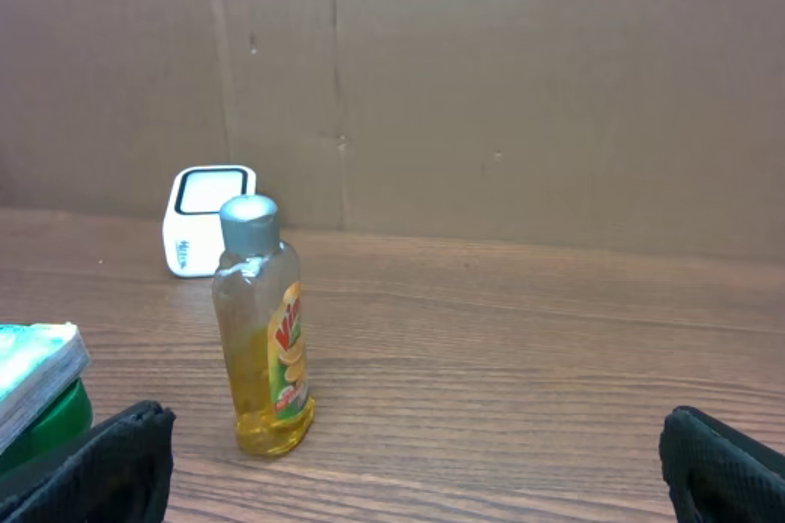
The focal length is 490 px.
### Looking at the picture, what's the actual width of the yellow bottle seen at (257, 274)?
Something like 4.7 cm.

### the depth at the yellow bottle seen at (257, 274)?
Estimated at 27.0 cm.

